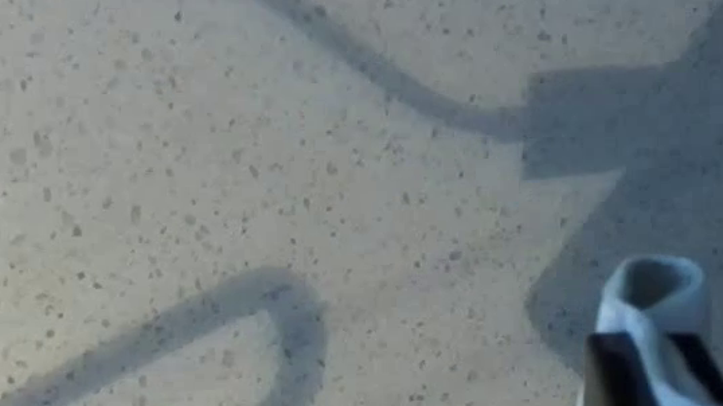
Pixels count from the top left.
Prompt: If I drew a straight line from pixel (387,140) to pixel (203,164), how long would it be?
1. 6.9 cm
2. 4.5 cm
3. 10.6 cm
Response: 1

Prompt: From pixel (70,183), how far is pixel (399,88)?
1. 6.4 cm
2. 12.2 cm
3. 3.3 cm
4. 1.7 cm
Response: 2

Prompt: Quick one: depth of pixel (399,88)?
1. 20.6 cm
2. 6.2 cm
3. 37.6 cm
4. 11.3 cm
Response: 3

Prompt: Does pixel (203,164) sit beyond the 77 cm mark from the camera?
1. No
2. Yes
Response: 1

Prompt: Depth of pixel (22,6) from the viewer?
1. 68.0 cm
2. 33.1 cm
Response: 2

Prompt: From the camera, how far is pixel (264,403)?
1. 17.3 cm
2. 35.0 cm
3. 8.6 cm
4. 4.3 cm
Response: 2

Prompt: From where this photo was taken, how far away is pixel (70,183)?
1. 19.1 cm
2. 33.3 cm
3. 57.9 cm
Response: 2

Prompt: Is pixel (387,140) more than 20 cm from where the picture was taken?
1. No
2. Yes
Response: 2

